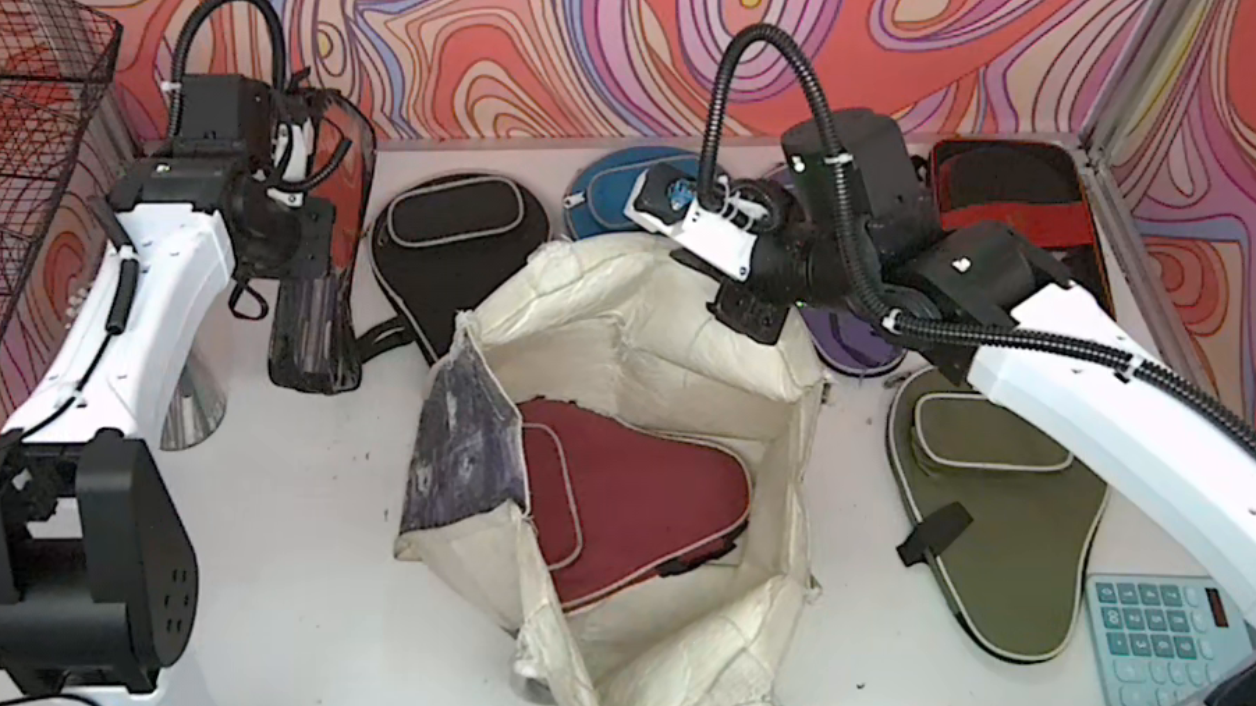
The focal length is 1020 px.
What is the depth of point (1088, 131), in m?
1.249
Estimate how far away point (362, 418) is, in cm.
98.0
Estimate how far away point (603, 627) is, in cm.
85.8
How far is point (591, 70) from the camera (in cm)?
119.3
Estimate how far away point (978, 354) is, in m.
0.535
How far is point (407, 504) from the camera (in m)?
0.918
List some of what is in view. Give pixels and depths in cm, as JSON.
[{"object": "green paddle case", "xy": [994, 504], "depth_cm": 91.9}]
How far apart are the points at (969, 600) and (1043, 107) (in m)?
0.645
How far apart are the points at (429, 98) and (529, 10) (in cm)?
17.2
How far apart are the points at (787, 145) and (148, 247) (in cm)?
37.3
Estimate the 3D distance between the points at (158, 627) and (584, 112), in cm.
84.9
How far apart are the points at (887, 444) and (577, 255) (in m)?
0.407
